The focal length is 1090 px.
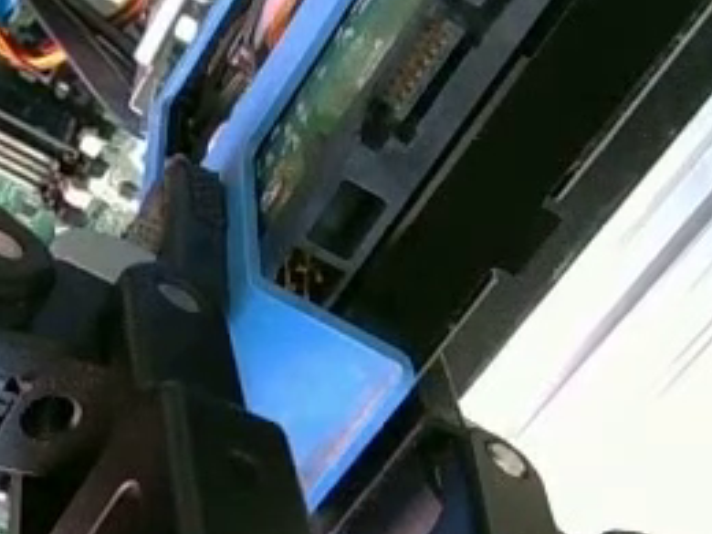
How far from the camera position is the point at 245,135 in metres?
0.168

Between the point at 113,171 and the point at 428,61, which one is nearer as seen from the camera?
the point at 428,61

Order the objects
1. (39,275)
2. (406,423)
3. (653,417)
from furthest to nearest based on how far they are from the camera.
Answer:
(653,417) > (406,423) > (39,275)

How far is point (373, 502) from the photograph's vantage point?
13.2 cm

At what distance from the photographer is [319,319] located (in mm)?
136

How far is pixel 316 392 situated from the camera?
0.138m

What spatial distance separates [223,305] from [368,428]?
0.025 metres

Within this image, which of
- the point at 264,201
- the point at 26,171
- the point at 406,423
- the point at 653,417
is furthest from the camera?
the point at 653,417

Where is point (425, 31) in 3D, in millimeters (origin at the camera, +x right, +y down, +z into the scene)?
(8, -30, 142)

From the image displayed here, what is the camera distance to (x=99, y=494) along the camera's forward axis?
0.098 meters

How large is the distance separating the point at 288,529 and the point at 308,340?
5.1 cm

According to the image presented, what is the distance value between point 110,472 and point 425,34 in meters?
0.073

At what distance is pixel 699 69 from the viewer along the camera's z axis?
0.760 feet

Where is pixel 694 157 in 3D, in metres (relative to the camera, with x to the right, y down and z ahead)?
(0.127, -0.041, 0.436)

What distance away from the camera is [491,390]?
0.478 m

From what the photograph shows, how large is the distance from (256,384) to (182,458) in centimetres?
5.0

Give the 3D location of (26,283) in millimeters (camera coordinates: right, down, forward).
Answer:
(-33, 2, 105)

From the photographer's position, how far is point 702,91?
23.4 cm

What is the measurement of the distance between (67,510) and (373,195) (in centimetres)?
6.3

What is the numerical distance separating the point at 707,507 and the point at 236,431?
1.535 ft

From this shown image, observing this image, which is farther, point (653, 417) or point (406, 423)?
point (653, 417)

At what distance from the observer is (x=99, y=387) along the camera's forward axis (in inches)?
4.29
